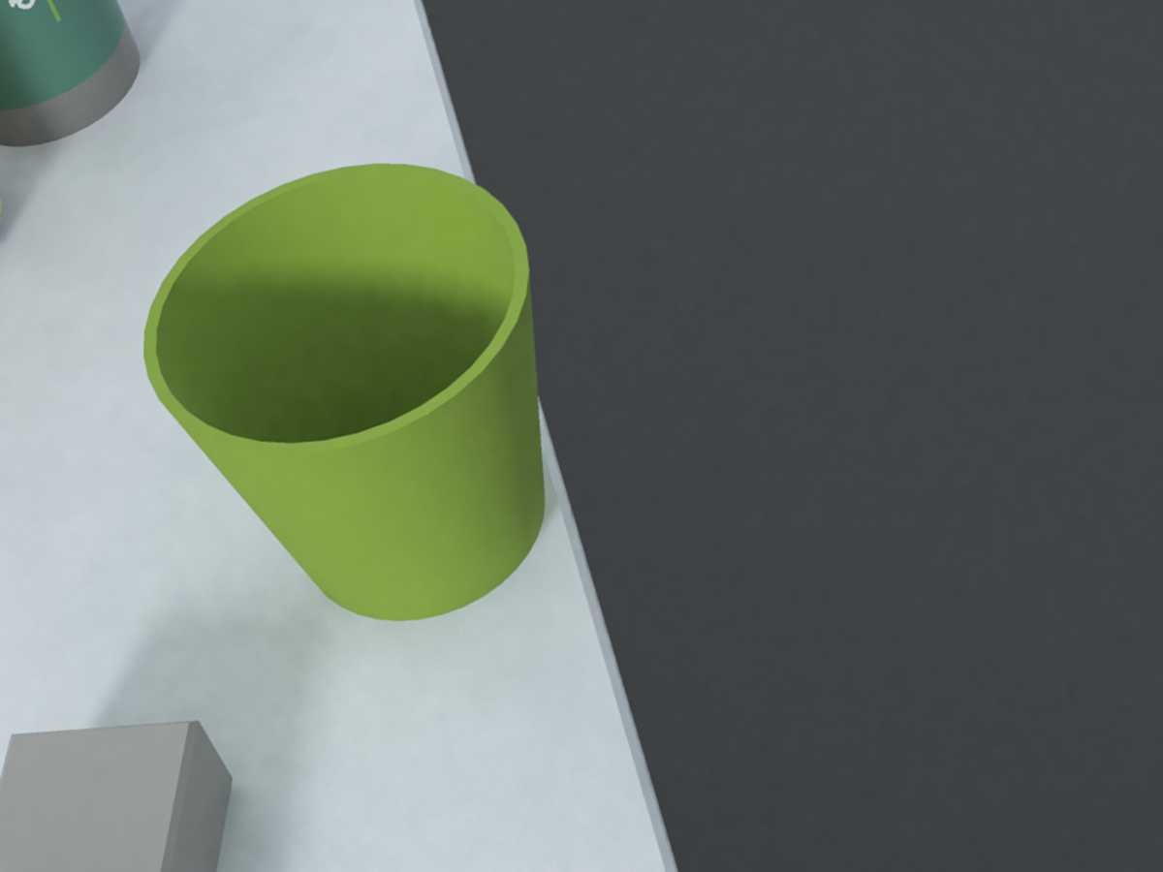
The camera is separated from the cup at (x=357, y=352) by 56 cm.
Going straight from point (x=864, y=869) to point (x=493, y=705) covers 76 cm.
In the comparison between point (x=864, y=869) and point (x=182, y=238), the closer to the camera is point (x=182, y=238).
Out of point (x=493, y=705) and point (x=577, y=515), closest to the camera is point (x=493, y=705).
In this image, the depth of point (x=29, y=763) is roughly 50 cm.
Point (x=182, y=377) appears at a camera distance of 52 cm.
